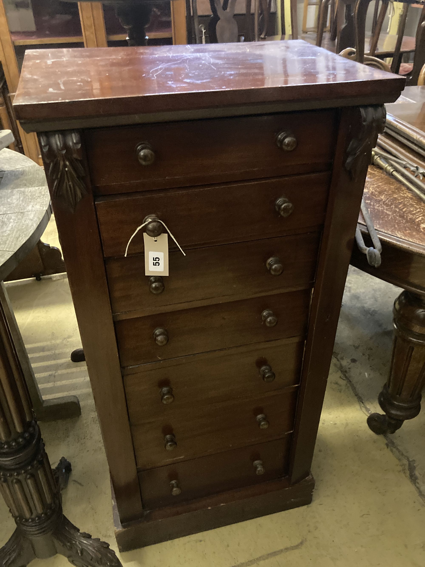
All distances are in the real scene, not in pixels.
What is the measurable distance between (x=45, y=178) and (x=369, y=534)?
4.23 feet

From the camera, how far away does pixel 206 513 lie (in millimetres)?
1173

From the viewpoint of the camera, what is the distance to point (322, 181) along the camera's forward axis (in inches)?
30.0

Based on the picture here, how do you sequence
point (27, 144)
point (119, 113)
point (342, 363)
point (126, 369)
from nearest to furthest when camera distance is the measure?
point (119, 113) < point (126, 369) < point (342, 363) < point (27, 144)

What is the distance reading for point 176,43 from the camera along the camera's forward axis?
2.63 m

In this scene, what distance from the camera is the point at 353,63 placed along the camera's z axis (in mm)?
768

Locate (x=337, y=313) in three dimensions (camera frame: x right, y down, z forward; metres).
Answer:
(0.26, 0.06, 0.93)

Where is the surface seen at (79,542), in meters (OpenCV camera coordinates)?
(-0.33, 0.65, 1.10)

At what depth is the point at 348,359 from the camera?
1.75 metres

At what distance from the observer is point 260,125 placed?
0.68 metres

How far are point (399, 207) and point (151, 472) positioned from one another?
899 millimetres

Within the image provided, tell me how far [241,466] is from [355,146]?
2.78ft

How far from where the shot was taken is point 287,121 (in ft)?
2.25

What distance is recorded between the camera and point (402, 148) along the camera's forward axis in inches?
51.3

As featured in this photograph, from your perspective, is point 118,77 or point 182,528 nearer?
point 118,77

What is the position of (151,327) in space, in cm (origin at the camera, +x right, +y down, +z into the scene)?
(-12, 8, 85)

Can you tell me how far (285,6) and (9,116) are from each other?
214 centimetres

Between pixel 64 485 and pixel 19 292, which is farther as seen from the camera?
pixel 19 292

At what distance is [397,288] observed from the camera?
2131 millimetres

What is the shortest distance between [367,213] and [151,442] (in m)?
0.74

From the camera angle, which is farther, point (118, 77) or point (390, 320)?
point (390, 320)

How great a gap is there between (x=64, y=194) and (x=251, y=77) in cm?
34

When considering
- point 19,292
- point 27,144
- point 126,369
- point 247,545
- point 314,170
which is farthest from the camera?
point 27,144
